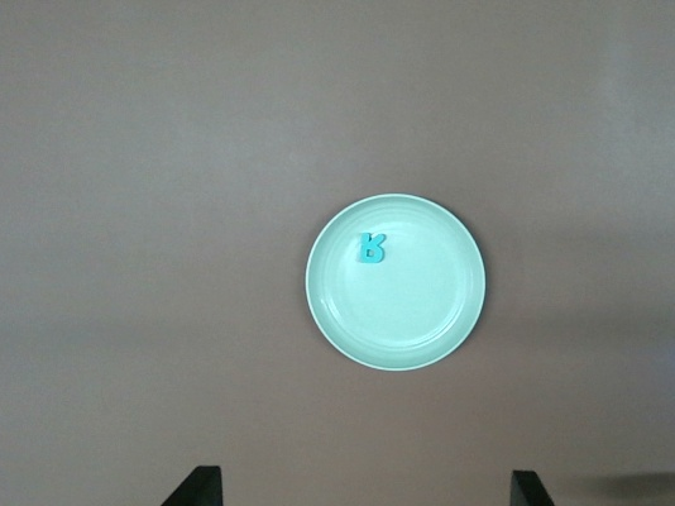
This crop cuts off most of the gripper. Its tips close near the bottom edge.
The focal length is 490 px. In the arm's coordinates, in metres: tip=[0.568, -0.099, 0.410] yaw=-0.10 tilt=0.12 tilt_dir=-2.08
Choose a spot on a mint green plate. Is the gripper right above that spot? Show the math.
Mint green plate: at (396, 266)
Spot straight below the gripper: (405, 293)
Offset right in the image ≈ -0.009 m
Offset up in the image ≈ 0.032 m
Image right, in the arm's axes = (cos(yaw), sin(yaw)) = (cos(-0.10), sin(-0.10)) = (0.995, -0.100)
Image up, in the arm's axes = (-sin(yaw), cos(yaw)) = (0.100, 0.995)
Move = offset right * image right + offset up * image up = -0.009 * (0.995, -0.100) + 0.032 * (0.100, 0.995) = (-0.006, 0.033) m
Goal = tip + move = (0.568, -0.099) + (-0.006, 0.033) = (0.562, -0.066) m
Length of the move = sqrt((-0.006)^2 + 0.033^2) = 0.034 m
Lined up (within 0.02 m)? 0.034 >= 0.02, so no
